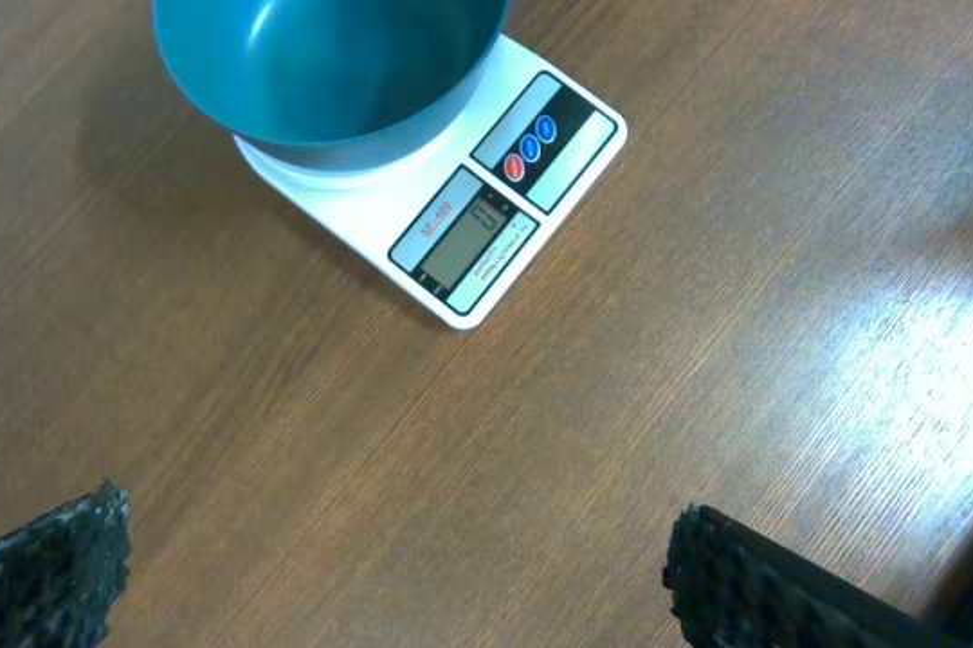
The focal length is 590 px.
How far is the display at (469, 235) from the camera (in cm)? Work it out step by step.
Real span ≈ 5.1 cm
Endpoints: (435, 278), (493, 207)
Span in the image = √((493 - 435)² + (278 - 207)²) = 92 px
Distance from the camera = focal length × real span / span in the image = 590 × 5.1 / 92 = 32.7 cm
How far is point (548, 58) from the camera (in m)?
0.358
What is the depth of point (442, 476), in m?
0.313
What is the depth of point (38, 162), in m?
0.386
